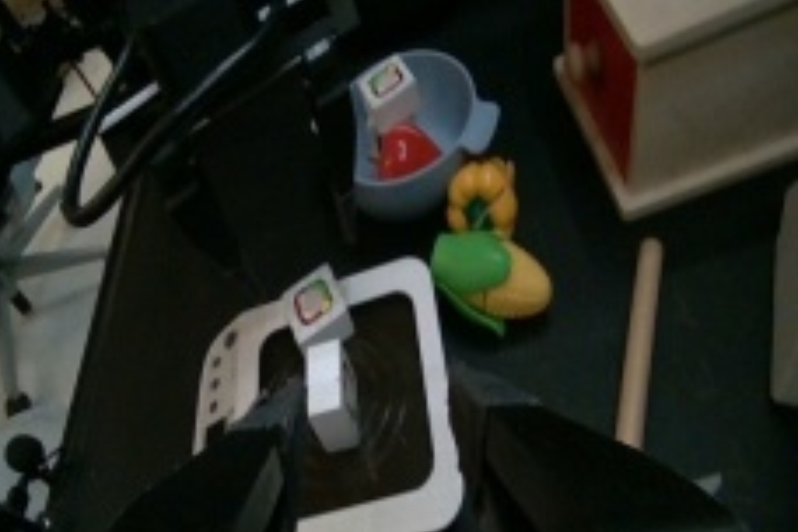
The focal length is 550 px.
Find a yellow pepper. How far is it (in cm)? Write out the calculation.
Pixel: (481, 194)
Edge pixels: (449, 197), (516, 197)
Span in the image = 516 - 449 = 67 px
Real span ≈ 4.6 cm
Depth = focal length · real span / span in the image = 550 · 4.6 / 67 = 37.8 cm
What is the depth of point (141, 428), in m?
0.437
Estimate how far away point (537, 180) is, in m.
0.429
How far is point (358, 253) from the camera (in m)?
0.447
